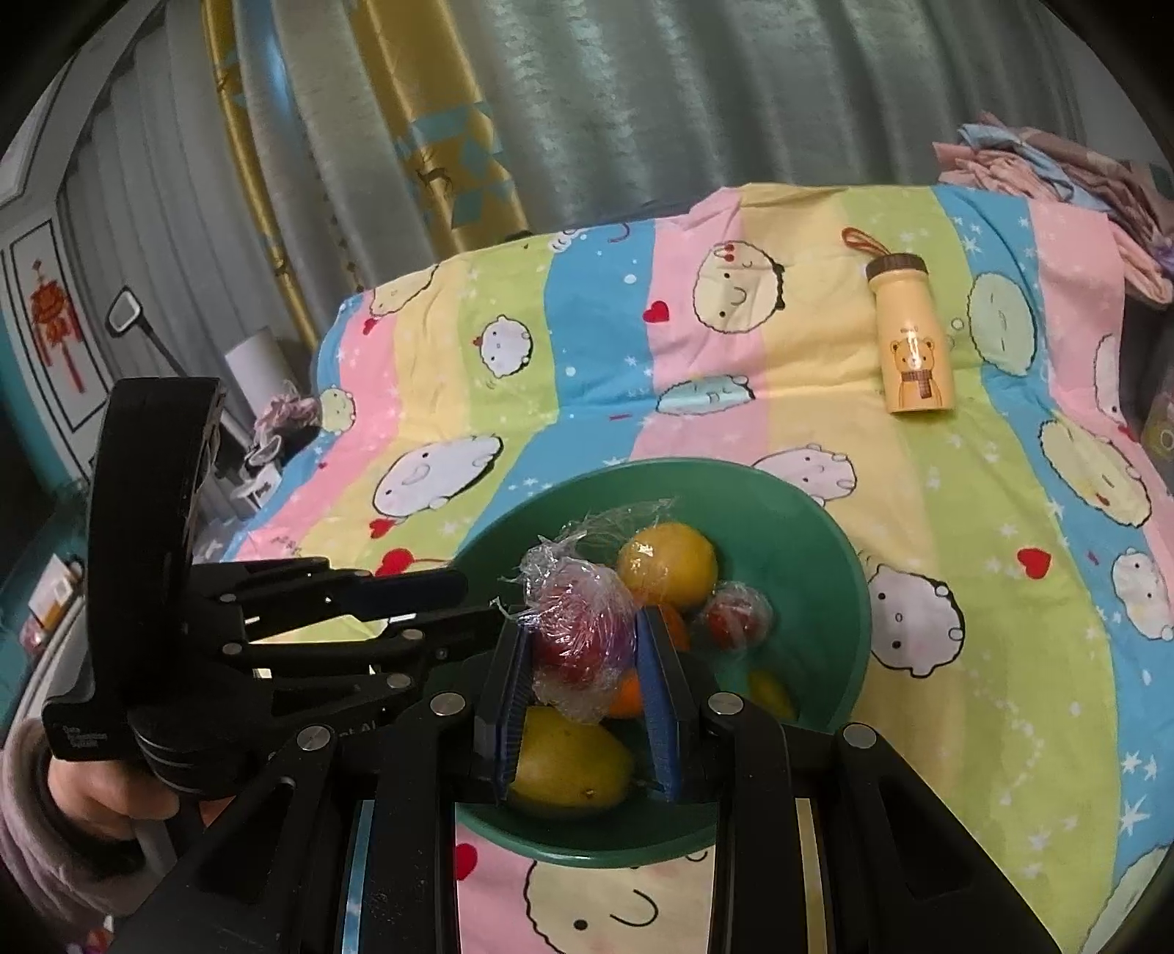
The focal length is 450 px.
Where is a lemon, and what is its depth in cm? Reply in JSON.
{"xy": [666, 564], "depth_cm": 23.5}
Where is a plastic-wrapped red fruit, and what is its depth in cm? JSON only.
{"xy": [739, 617], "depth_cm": 21.3}
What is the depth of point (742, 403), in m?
0.427
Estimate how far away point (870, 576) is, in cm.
22.2
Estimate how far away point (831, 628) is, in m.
0.171
